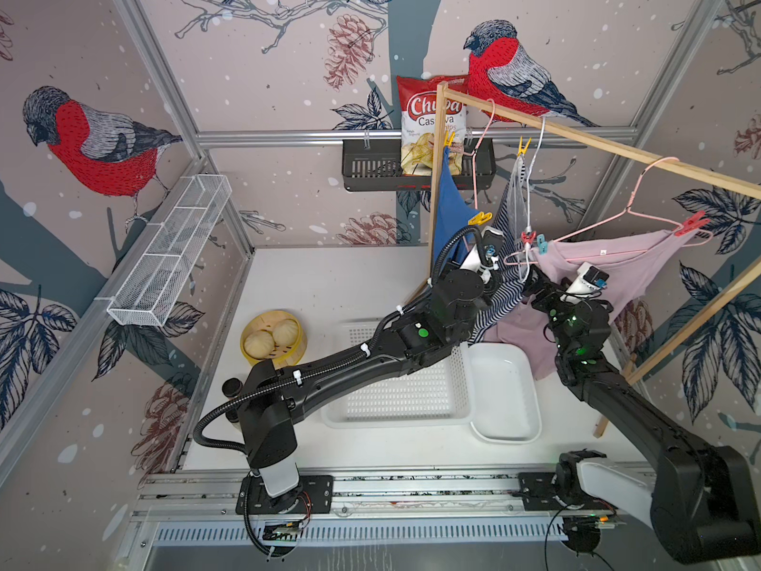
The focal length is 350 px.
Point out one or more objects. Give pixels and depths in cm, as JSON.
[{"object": "red clothespin on pink top", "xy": [696, 221], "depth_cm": 63.9}, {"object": "white plastic tray", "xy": [502, 403], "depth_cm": 87.9}, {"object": "white wire mesh shelf", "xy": [145, 297], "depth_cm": 70.8}]
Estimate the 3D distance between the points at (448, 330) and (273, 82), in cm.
77.2
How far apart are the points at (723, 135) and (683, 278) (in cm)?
31.9
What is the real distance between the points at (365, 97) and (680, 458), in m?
0.948
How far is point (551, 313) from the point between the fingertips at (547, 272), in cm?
12.9
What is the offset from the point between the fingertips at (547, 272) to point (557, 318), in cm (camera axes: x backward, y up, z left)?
10.3, -9.4, 2.5
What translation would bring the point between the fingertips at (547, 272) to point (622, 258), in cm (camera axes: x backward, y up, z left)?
10.5, 2.7, -10.6
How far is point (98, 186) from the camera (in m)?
0.672
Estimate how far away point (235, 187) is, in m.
1.073
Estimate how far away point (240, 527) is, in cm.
71.3
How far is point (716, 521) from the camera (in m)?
0.412
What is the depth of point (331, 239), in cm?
125.9
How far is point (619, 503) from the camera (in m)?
0.545
